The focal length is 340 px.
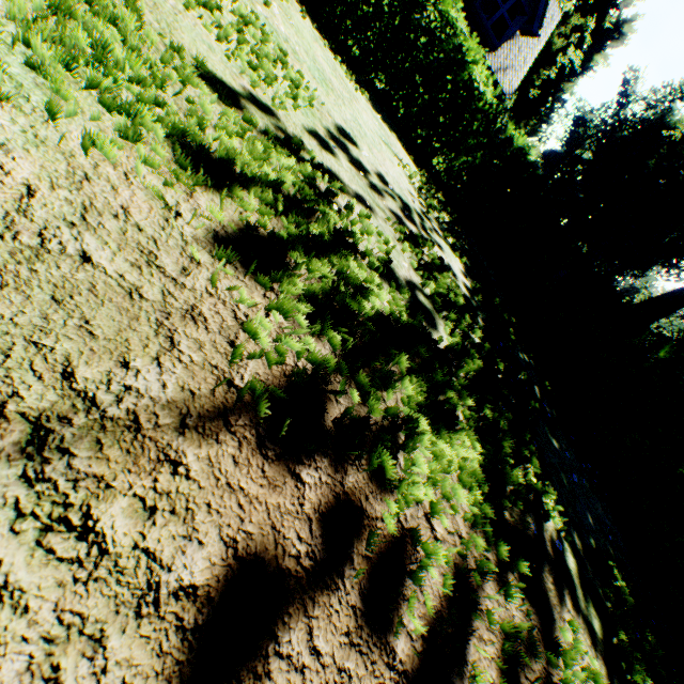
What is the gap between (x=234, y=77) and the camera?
3.01 m

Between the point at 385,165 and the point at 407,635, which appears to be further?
the point at 385,165

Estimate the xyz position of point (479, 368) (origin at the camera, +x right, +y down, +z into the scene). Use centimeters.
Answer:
(147, 28, 367)

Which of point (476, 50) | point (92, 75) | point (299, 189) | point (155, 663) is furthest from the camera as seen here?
point (476, 50)

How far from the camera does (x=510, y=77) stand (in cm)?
1617

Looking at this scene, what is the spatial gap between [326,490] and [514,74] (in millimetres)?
21636

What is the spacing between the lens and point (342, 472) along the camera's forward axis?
5.35 ft

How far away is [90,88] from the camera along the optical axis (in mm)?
1603

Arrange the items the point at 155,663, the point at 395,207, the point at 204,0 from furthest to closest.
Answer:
the point at 395,207 → the point at 204,0 → the point at 155,663

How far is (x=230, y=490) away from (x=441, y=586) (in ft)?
4.25

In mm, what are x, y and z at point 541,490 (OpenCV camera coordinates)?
(1863, 1384, 3197)

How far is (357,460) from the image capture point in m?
1.66

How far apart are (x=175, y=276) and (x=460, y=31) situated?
991cm

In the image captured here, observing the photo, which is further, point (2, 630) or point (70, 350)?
point (70, 350)

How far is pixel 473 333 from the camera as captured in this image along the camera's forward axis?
4430mm

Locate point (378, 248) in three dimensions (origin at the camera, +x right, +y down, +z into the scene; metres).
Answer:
(0.34, -0.87, 3.18)

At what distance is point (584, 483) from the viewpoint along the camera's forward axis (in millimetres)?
5176

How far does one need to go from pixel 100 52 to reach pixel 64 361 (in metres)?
1.83

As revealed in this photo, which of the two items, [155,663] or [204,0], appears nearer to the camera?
[155,663]

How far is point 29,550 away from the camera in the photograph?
2.55 feet

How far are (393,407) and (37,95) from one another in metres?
2.18

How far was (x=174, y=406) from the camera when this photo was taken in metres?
1.19

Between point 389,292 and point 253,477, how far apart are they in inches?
79.1
